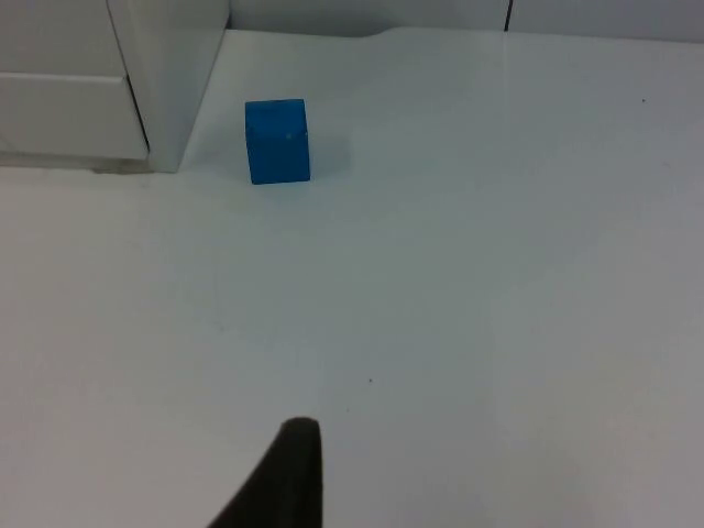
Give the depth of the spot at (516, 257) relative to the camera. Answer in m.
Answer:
roughly 0.513 meters
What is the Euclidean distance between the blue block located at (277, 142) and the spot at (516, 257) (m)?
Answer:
roughly 0.206 meters
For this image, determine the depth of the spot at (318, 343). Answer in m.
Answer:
roughly 0.459 meters
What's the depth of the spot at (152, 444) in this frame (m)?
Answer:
roughly 0.408 meters
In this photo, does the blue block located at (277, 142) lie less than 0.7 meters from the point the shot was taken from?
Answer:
yes
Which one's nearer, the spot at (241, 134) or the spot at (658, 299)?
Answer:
the spot at (658, 299)
